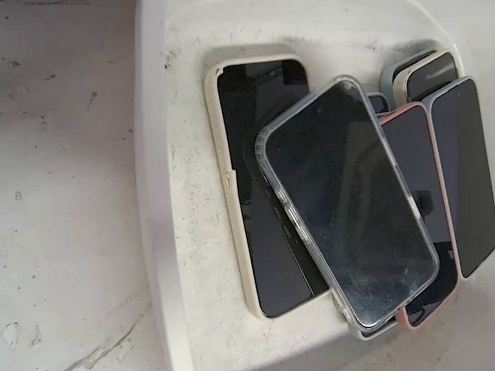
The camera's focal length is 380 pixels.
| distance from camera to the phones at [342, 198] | 24 cm |
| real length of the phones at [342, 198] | 16 cm |
